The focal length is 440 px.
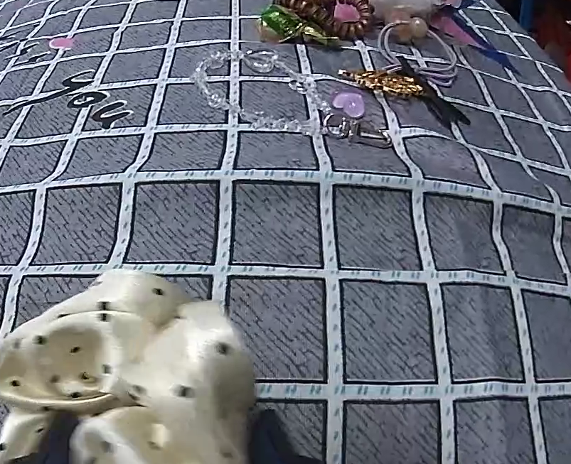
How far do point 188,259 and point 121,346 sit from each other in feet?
0.23

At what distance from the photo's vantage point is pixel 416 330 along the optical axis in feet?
0.48

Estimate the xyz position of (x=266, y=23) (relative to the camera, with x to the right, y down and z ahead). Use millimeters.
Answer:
(-4, -129, 249)

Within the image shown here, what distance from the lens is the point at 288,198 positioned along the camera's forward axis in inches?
6.95

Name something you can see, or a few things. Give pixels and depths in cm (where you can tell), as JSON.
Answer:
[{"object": "scrunchie", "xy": [130, 403], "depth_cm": 8.1}, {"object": "clear bead chain", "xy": [274, 101]}]

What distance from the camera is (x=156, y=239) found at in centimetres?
16.1

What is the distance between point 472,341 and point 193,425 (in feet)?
0.37

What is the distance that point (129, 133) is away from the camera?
20.0cm

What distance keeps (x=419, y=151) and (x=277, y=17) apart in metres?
0.12

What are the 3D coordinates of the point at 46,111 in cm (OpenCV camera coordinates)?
(-12.7, -7.3, 21.3)

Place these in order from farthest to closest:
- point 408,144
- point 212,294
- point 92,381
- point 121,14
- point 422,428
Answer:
point 121,14
point 408,144
point 212,294
point 422,428
point 92,381

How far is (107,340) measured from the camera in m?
0.09

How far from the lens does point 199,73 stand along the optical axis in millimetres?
232

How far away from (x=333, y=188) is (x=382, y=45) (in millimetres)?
139

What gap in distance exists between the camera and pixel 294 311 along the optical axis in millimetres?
147

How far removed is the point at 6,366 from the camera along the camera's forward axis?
0.280ft

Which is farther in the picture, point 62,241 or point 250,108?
point 250,108
